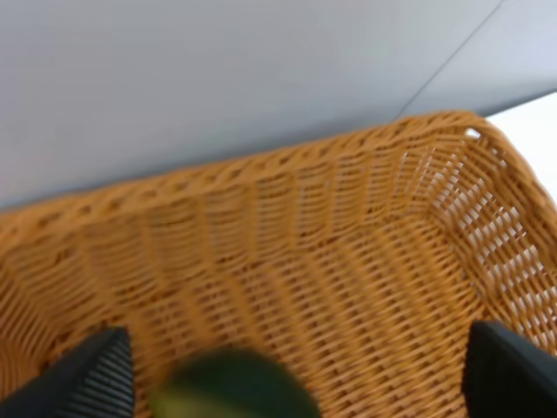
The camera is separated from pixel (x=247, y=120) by 31.2 cm.
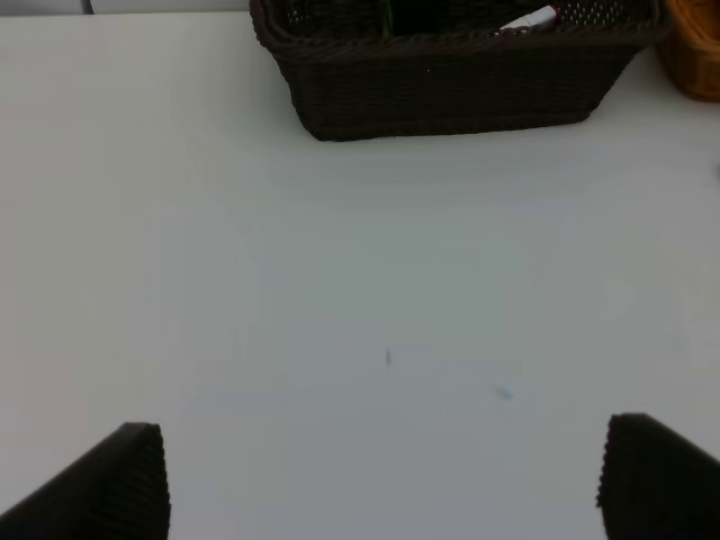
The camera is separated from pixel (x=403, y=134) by 54.1 cm.
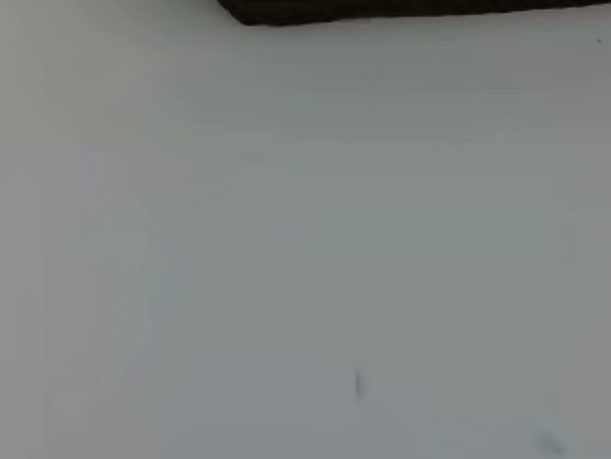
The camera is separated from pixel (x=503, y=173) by 49.6 cm.
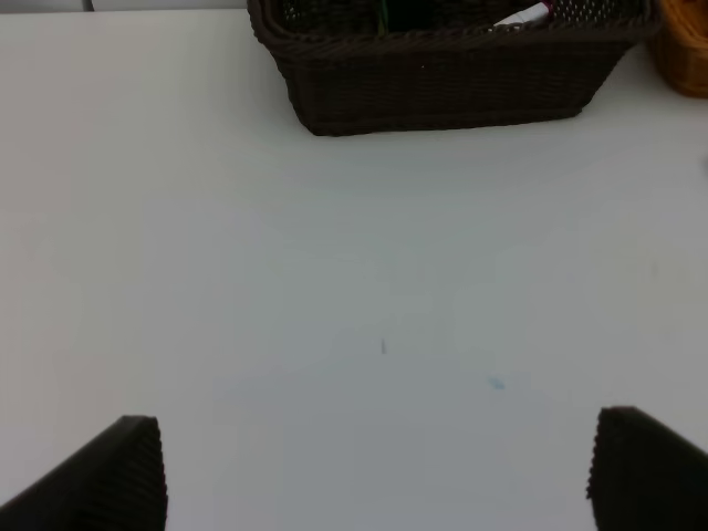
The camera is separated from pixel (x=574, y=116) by 56.8 cm.
